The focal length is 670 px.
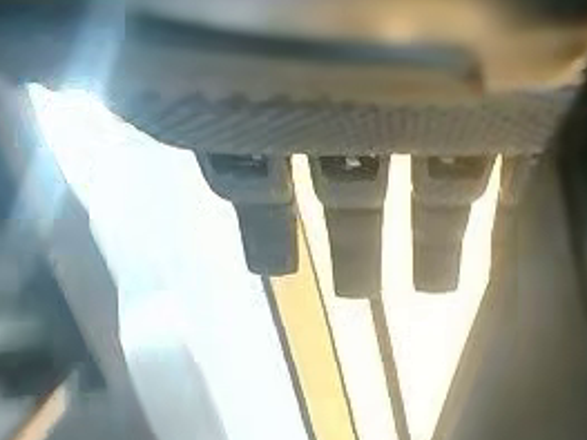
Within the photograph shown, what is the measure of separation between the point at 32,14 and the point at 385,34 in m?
0.028

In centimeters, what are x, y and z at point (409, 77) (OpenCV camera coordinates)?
(1.0, -1.2, 6.1)

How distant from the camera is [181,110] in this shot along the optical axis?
3.34 inches

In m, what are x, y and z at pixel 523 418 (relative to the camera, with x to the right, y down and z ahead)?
(0.019, 0.016, 0.053)

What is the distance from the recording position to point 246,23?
0.192 ft

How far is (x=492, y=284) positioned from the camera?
5.9 centimetres

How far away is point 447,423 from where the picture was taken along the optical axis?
0.063 metres

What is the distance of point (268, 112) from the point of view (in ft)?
0.270

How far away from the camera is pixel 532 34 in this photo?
2.12 inches

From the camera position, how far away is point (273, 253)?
5.74 inches

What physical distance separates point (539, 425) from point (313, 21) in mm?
37

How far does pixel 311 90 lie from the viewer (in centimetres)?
6.9

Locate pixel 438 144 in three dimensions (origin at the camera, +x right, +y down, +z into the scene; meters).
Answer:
(0.018, -0.009, 0.084)

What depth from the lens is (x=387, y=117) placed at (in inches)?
3.17
